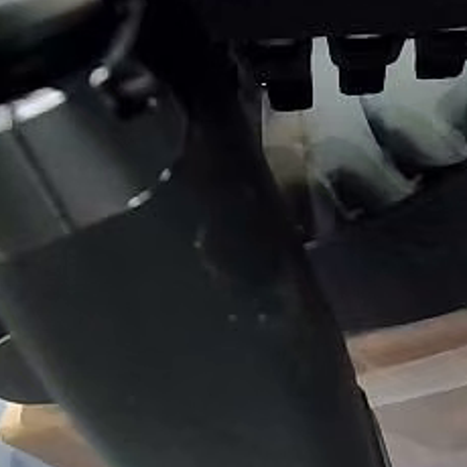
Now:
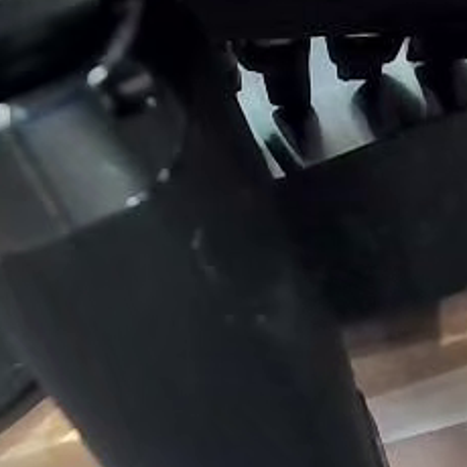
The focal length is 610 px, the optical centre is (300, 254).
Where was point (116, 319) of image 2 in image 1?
on the gripper
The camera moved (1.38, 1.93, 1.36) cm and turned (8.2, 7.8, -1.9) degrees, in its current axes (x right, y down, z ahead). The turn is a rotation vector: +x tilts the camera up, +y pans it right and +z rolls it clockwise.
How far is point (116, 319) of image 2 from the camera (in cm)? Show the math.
Same point in image 1: it moves with the camera, so can't triangulate
Estimated depth ≈ 6.5 cm
